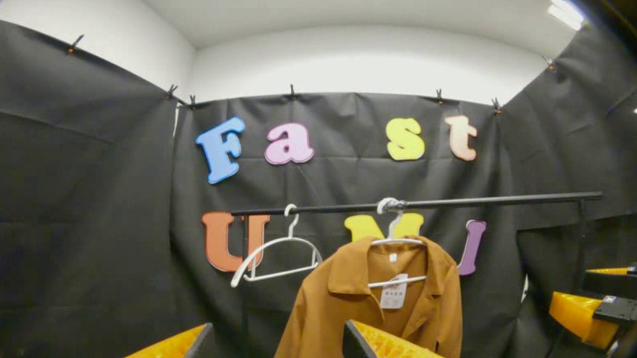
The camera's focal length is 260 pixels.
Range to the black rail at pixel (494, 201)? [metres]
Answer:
Its depth is about 0.378 m.
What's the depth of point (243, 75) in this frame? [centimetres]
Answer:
The depth is 170.7 cm.
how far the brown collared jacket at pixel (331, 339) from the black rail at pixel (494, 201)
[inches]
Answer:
About 15.4 in, straight-line.
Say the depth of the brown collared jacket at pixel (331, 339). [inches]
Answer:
Close to 14.5 in.
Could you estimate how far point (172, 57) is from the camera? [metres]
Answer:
I'd estimate 1.573 m.
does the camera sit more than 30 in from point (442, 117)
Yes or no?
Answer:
Yes.
